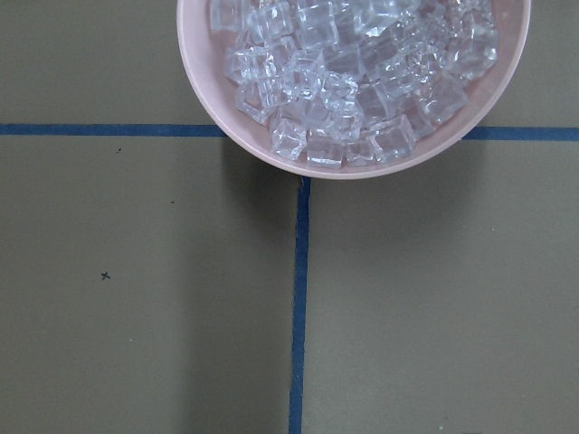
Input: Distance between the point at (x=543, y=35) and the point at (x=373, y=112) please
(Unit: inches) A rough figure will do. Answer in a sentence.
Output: Measured point to point, the point at (x=543, y=35) and the point at (x=373, y=112) are 6 in apart.
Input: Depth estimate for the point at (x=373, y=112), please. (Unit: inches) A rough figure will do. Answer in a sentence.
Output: From where the picture was taken, the point at (x=373, y=112) is about 11 in away.
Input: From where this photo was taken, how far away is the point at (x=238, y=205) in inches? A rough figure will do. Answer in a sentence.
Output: Looking through the camera, the point at (x=238, y=205) is about 14 in away.
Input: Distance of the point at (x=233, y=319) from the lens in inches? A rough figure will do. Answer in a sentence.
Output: The point at (x=233, y=319) is at a depth of 14 in.
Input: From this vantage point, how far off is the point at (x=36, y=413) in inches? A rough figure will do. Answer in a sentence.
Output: The camera's distance to the point at (x=36, y=413) comes out to 14 in.
